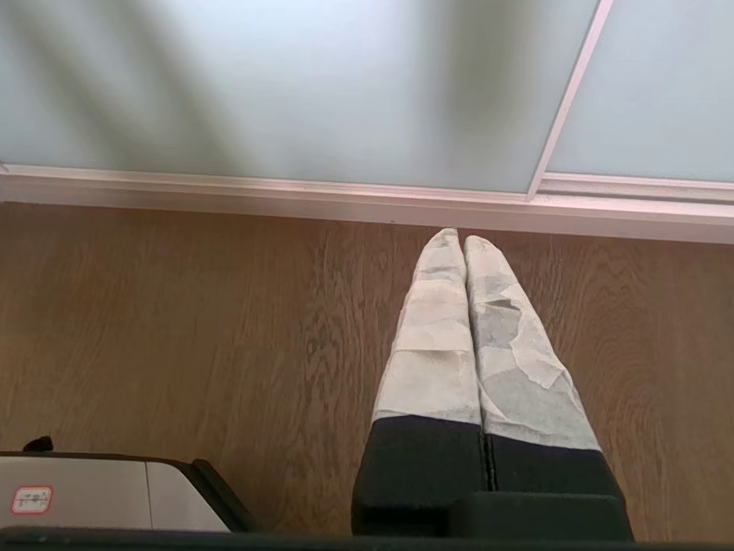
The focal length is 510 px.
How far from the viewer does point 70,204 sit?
35.02 inches

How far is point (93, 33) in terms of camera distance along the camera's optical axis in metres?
0.567

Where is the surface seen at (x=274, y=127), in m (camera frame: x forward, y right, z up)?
(0.675, -0.120, 0.194)

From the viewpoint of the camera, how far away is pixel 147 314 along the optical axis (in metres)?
0.806

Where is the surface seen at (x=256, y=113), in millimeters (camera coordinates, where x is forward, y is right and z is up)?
(653, -137, 205)

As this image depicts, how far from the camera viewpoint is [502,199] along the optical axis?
2.476 feet

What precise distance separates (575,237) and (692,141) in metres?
0.243

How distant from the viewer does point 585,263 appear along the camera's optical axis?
2.575ft

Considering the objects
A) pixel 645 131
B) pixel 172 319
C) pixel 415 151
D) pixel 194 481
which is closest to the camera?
pixel 194 481

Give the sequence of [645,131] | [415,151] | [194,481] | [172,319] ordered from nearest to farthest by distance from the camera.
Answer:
[194,481], [645,131], [415,151], [172,319]

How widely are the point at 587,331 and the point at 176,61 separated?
660mm

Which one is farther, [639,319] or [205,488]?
[639,319]

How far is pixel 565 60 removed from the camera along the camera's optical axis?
19.87 inches

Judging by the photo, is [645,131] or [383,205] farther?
[383,205]

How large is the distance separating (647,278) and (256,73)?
0.646m

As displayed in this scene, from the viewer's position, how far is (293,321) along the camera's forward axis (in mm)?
784

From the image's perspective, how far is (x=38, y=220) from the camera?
2.892 feet

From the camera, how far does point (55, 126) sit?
2.387ft

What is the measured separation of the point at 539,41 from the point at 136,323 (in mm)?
681

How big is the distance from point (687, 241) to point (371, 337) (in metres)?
0.541

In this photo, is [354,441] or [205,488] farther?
[354,441]

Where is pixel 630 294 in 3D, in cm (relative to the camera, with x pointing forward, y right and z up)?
(76.1, 41.6, -3.0)

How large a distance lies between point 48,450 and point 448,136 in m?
0.687
